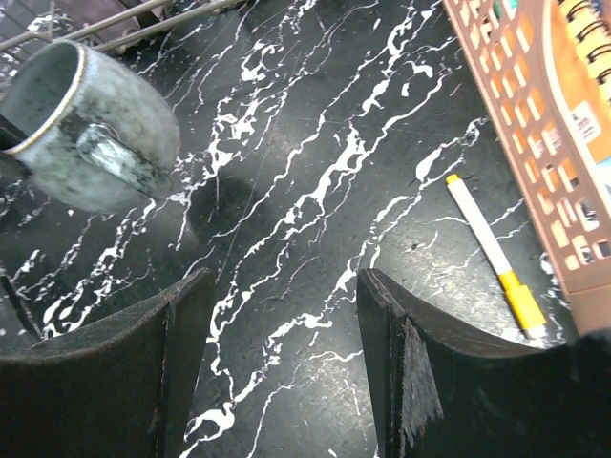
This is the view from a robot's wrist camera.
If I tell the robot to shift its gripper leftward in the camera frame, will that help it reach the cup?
Yes

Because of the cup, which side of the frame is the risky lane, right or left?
Left

